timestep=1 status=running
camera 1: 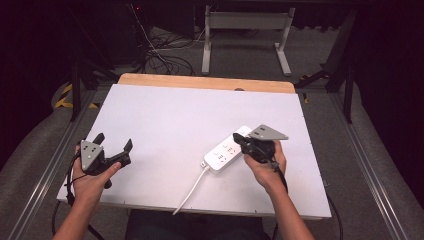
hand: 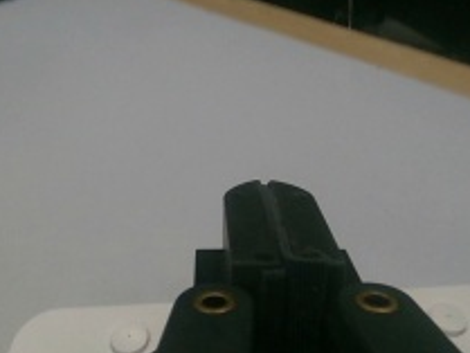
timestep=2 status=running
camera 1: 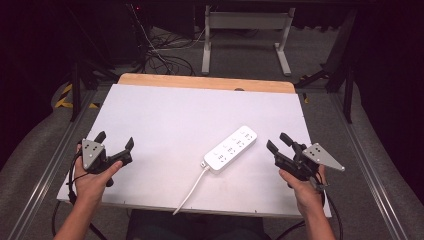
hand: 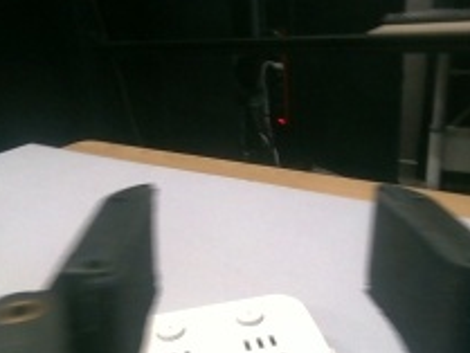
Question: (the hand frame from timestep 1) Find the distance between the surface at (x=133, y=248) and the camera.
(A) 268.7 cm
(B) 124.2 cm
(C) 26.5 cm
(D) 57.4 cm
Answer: C

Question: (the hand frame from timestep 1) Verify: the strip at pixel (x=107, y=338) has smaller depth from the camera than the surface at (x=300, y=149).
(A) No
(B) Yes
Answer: B

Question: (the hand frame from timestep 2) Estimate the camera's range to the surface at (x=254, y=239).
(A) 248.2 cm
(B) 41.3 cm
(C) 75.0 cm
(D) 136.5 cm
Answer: B

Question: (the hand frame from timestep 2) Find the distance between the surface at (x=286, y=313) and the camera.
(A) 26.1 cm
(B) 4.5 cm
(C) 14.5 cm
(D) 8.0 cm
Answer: A

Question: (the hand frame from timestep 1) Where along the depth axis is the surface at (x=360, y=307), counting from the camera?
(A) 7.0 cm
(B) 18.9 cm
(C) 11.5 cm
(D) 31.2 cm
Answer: A

